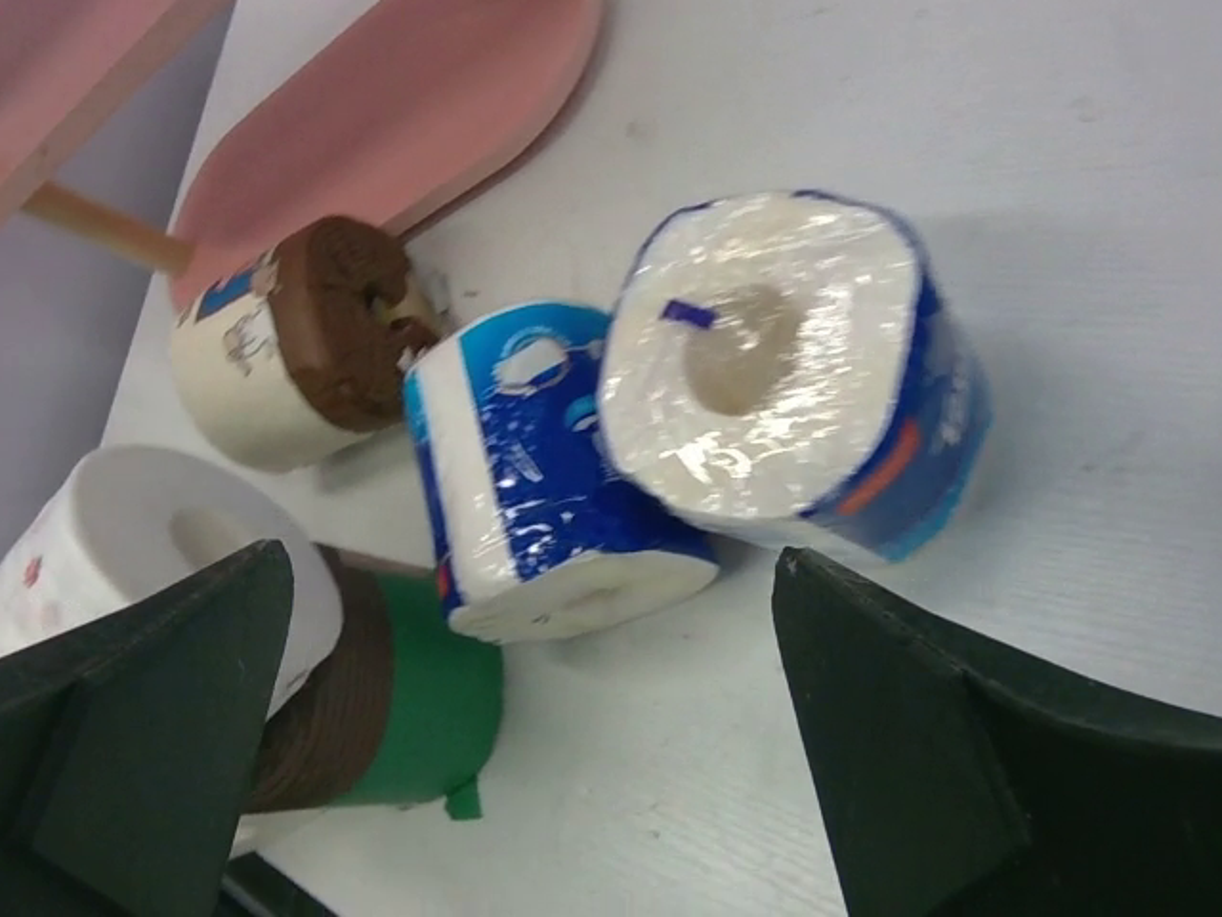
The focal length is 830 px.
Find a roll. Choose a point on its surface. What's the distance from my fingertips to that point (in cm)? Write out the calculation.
Where the fingertips would meet: pixel (530, 559), depth ~ 14.9 cm
Roll: pixel (568, 554), depth ~ 28.5 cm
Forward = object depth - fingertip depth = 28.5 - 14.9 = 13.6 cm
Right of the fingertips ~ 1.0 cm
Down from the fingertips ~ 1.5 cm
Distance = sqrt(forward**2 + right**2 + down**2) = sqrt(13.6**2 + 1.0**2 + 1.5**2) = 13.7 cm
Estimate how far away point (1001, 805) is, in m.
0.075
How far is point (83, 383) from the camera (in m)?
0.743
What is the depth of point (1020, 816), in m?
0.072
